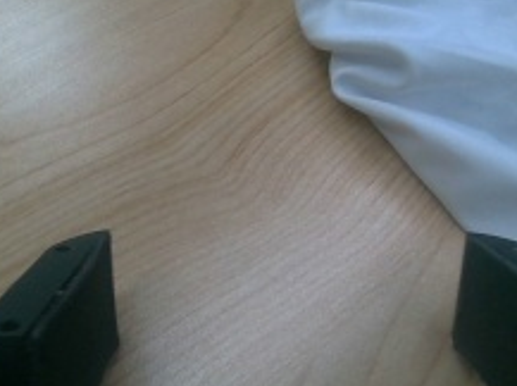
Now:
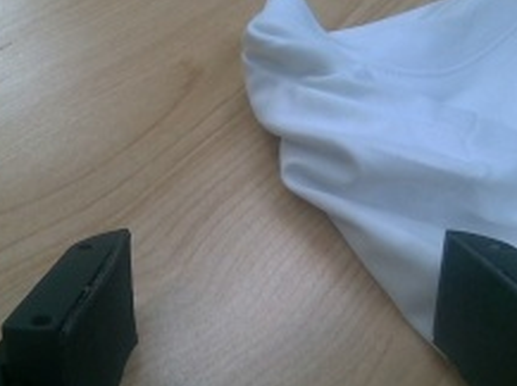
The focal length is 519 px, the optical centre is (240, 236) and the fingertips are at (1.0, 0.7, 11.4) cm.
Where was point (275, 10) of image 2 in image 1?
out of view
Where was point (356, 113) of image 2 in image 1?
[409, 20]
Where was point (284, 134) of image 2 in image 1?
[335, 47]
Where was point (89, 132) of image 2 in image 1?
[144, 55]
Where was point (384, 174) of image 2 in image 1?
[436, 74]
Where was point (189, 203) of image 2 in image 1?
[242, 117]
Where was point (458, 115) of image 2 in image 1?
[512, 22]
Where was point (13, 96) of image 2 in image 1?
[70, 25]
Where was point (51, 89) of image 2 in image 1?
[106, 19]
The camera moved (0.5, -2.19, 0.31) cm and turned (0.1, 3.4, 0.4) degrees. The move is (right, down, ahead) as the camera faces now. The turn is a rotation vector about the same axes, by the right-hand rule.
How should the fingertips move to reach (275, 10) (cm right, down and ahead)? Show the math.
Match in image 1: out of view, so can't triangulate
Depth: about 12.2 cm
Right of the camera = (x - centre x) * depth / focal length = (275 - 240) * 12.2 / 519 = 0.8 cm
Down from the camera = (y - centre y) * depth / focal length = (10 - 236) * 12.2 / 519 = -5.3 cm
Offset = (right, down, depth) - fingertips = (0.8, -5.3, 12.2) - (1.0, 0.7, 11.4) = (-0.2, -6.0, 0.8) cm
Between the fingers? no
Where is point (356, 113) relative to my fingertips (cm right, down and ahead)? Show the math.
Match in image 1: (409, 20)
Lens distortion: small
With the camera's turn undone = (409, 20) rotated by (-0.1, -3.4, -0.4) degrees = (374, 24)
Disparity in y = 24 - 113 = -89 px
Pixels from centre = 24 - 236 = -212 px
Depth = (focal length * move down - pixels from centre * move ahead) / disparity = (519 * (-2.19) - (-212) * 0.31) / (-89) = (-1136.61 - (-65.72)) / (-89) = -1070.89 / (-89) = 12.0 cm
Right of the camera = (x - centre x) * depth / focal length = (356 - 240) * 12.0 / 519 = 2.7 cm
Down from the camera = (y - centre y) * depth / focal length = (113 - 236) * 12.0 / 519 = -2.8 cm
Offset = (right, down, depth) - fingertips = (2.7, -2.8, 12.0) - (1.0, 0.7, 11.4) = (1.7, -3.5, 0.6) cm
Between the fingers? no
